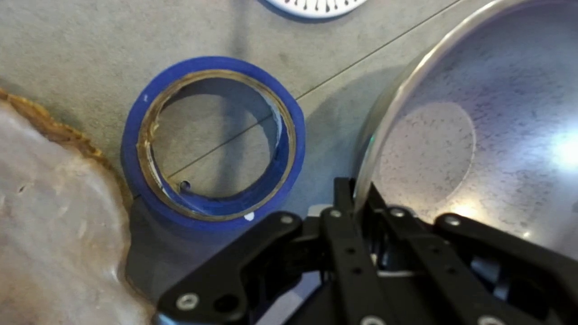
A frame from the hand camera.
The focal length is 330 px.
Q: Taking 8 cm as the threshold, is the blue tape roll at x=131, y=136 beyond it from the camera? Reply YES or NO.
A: YES.
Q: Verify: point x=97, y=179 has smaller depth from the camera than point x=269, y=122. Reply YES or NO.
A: YES.
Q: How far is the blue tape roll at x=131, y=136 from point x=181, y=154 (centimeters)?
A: Roughly 3.7 cm.
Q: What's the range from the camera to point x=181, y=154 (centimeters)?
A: Roughly 19.4 cm.
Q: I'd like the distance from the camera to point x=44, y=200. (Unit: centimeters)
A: Roughly 15.7 cm.
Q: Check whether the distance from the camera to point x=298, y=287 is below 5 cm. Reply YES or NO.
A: NO.
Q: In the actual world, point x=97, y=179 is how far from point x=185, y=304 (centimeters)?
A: Roughly 8.7 cm.
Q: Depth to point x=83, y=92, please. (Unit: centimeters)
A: Roughly 16.9 cm.
